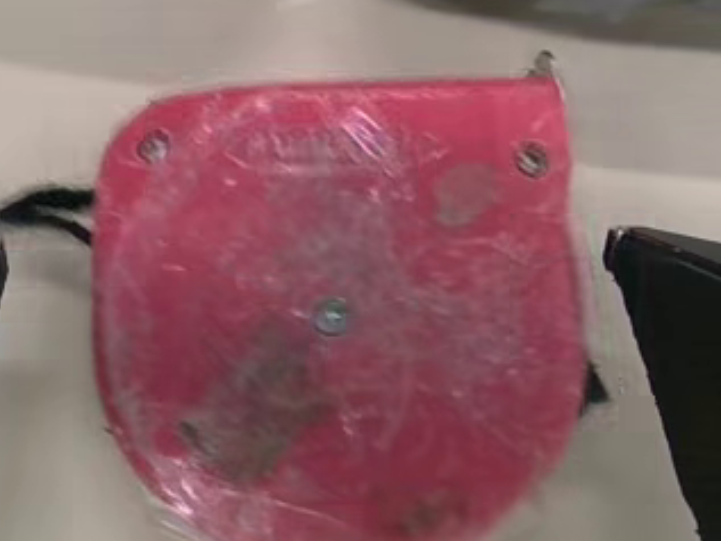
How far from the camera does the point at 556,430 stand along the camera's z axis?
101mm

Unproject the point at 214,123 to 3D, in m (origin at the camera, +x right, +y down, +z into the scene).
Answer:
(-0.017, -0.017, 0.102)

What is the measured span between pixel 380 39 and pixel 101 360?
6.4 centimetres

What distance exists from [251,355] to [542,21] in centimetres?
7.0

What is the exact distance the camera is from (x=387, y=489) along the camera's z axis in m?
0.099

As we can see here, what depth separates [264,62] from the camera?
12.8cm

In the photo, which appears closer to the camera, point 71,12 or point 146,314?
point 146,314

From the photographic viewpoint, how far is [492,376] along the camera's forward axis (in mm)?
101

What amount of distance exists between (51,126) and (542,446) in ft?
0.255

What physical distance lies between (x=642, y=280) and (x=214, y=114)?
0.051 metres

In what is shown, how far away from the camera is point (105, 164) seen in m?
0.101

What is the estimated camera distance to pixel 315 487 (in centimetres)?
9.8

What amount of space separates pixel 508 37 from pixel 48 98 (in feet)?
0.224

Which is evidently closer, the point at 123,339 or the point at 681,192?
the point at 123,339

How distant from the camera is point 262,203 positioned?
0.101 meters

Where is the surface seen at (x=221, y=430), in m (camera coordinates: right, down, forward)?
(-0.015, 0.017, 0.098)

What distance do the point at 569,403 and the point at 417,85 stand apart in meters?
0.038

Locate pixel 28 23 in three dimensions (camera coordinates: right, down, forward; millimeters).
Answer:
(-49, -37, 124)

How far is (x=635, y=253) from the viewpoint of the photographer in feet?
0.342

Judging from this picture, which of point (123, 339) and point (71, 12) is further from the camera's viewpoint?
point (71, 12)

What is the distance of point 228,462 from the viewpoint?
9.8 centimetres
